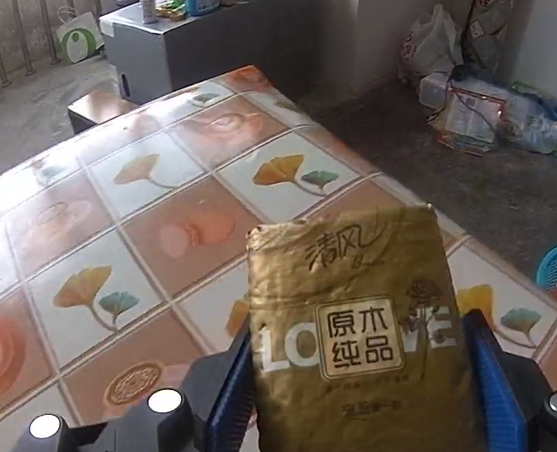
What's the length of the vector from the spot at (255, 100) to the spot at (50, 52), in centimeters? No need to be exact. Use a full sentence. Taking depth into account, the spot at (255, 100) and the spot at (50, 52) are 203cm apart.
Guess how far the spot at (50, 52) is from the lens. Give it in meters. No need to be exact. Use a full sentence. The distance from the camera to the spot at (50, 52) is 1.90m.
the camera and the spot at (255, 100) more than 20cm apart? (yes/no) yes
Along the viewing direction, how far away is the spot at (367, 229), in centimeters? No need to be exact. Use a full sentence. The spot at (367, 229) is at a depth of 11cm.
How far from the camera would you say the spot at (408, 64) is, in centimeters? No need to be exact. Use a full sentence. The camera sees the spot at (408, 64) at a depth of 140cm.
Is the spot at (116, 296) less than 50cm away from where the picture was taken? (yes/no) yes
